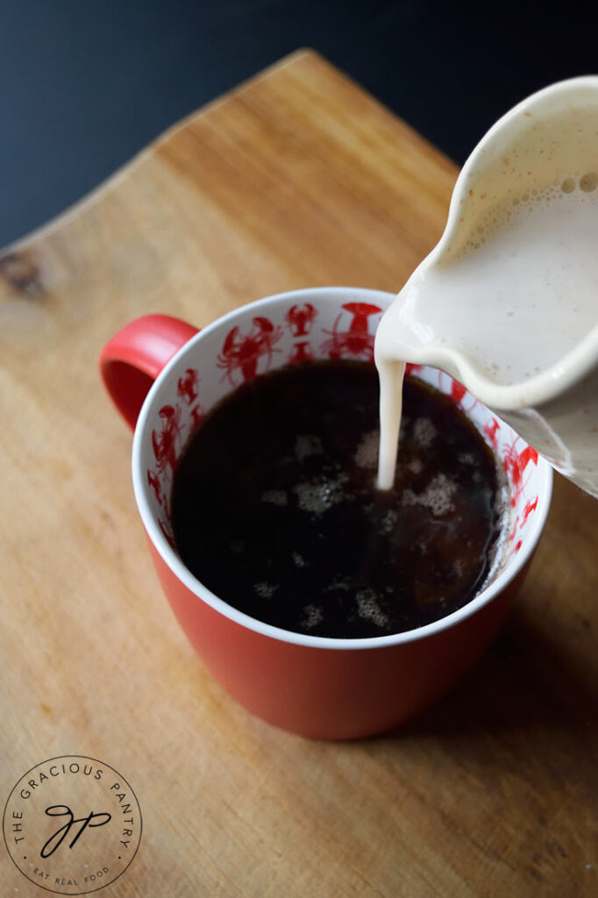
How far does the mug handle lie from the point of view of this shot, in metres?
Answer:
0.323m
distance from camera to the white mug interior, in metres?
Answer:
0.345m
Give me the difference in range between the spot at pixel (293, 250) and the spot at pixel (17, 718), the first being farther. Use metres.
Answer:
0.068m
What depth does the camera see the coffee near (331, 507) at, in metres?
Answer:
0.340m
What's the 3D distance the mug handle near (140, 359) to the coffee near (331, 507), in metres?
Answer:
0.058m
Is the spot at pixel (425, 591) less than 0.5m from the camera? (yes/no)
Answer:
Yes
